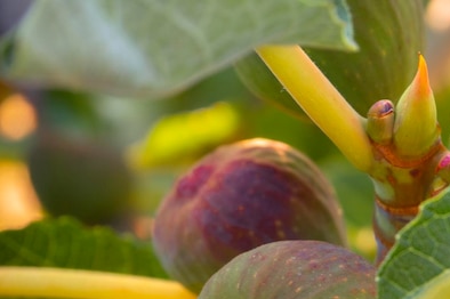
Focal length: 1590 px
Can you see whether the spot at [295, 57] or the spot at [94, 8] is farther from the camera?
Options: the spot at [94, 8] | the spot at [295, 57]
the spot at [295, 57]

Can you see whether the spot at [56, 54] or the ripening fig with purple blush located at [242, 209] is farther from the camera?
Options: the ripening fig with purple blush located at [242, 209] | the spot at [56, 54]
the ripening fig with purple blush located at [242, 209]

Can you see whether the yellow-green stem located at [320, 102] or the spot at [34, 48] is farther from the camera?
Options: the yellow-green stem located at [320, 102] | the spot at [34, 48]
the yellow-green stem located at [320, 102]

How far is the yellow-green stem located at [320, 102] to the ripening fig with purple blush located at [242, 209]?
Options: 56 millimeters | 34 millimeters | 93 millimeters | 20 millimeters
56 millimeters

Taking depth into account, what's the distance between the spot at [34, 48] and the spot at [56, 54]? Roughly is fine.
4 millimeters

